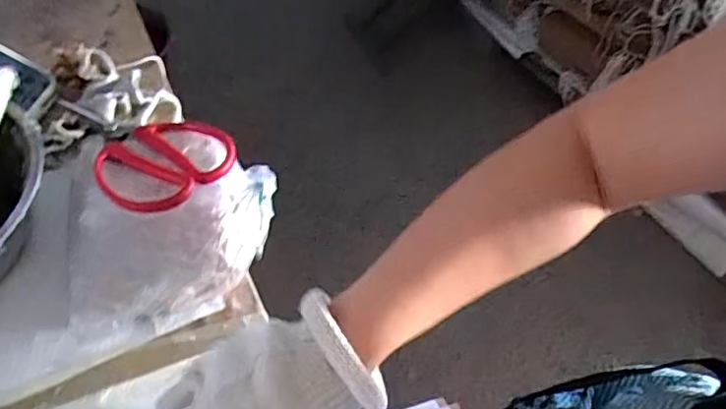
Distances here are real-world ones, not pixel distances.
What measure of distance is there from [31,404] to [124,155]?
0.181 m

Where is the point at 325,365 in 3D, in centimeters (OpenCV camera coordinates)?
(-2.0, 8.6, 29.3)

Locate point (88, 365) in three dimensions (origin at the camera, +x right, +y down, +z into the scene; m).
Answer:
(-0.189, 0.111, 0.375)

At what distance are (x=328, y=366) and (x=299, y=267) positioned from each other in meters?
0.341

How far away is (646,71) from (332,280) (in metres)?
0.432

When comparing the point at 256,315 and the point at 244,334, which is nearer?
the point at 244,334

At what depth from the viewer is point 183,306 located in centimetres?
39.9

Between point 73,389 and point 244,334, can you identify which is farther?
point 73,389

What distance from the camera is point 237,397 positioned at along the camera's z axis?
0.289 m

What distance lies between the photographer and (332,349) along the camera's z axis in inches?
11.33

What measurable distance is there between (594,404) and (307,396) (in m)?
0.268

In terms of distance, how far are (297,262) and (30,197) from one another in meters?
0.300

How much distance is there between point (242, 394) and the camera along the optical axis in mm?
289

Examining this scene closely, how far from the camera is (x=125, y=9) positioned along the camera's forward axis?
24.70 inches

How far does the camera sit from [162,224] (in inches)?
15.15

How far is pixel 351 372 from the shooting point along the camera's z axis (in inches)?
11.29

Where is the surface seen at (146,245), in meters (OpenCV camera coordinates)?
(-0.150, 0.028, 0.377)

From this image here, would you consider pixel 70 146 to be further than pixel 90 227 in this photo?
Yes

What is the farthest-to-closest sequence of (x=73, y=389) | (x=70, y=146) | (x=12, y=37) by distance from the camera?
(x=12, y=37) → (x=70, y=146) → (x=73, y=389)

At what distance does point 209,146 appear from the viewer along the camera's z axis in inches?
17.03

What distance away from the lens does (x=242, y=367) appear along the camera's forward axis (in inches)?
11.76

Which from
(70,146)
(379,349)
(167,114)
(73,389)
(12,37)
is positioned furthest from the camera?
(12,37)

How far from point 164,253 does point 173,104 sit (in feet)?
0.652
